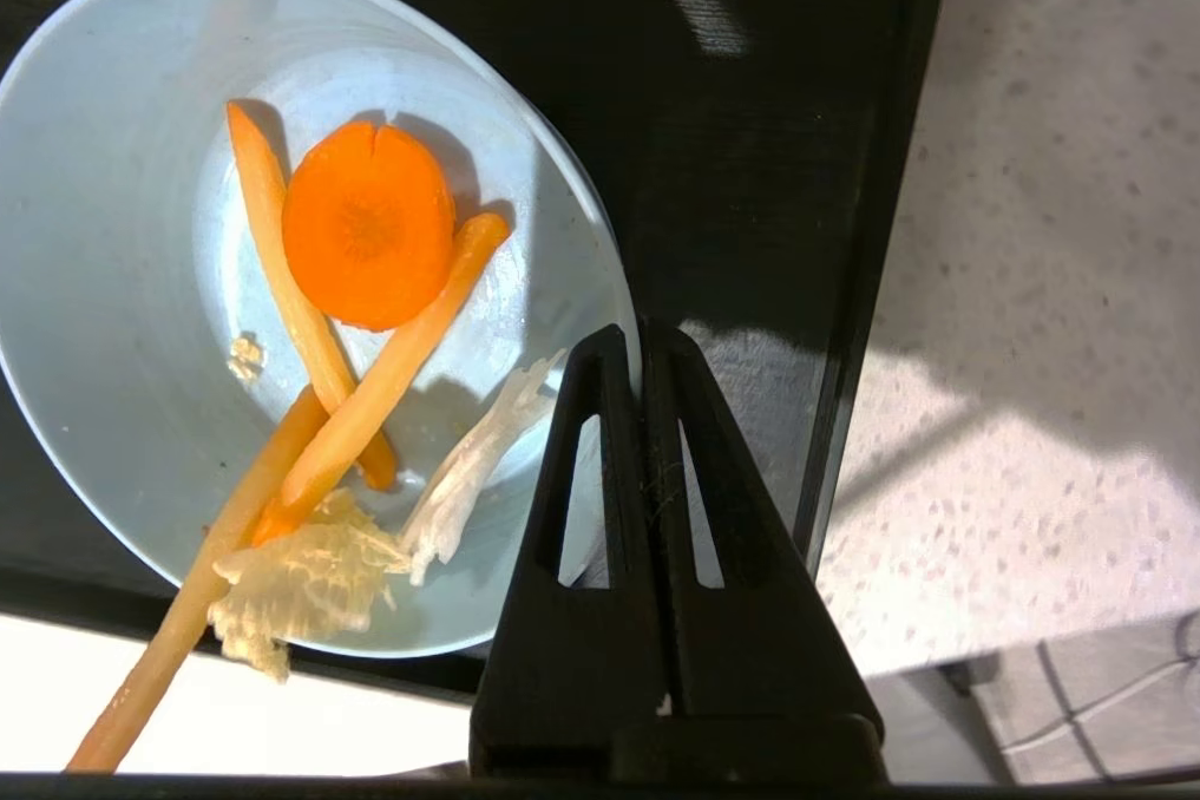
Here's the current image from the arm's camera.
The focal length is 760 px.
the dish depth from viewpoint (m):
0.159
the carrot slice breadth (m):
0.035
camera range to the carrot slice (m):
0.147
